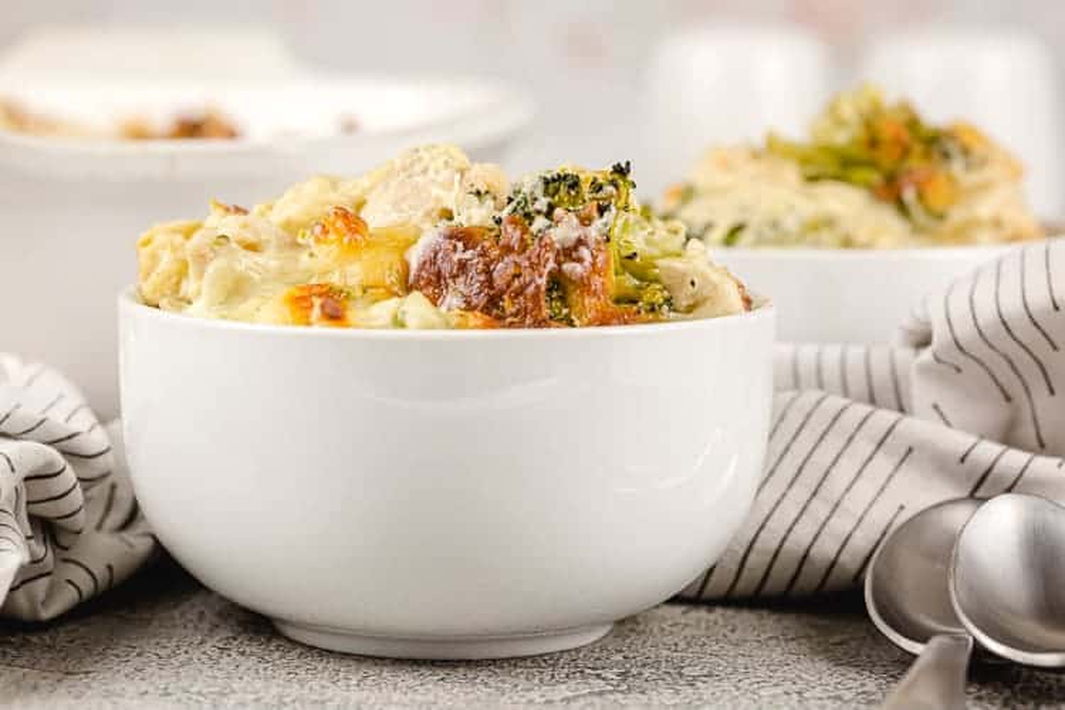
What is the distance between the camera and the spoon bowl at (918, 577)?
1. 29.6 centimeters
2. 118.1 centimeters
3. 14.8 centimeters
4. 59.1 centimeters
4. 59.1 centimeters

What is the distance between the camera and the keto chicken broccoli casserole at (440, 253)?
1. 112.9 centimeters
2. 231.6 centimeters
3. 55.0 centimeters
3. 55.0 centimeters

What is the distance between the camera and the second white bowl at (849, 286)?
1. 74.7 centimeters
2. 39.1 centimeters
1. 74.7 centimeters

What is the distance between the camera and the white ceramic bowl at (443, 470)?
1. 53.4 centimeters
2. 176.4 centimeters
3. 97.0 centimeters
1. 53.4 centimeters

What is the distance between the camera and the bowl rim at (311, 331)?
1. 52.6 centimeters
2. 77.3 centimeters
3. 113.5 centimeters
1. 52.6 centimeters

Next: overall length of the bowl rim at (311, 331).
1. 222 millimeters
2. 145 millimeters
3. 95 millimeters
2. 145 millimeters

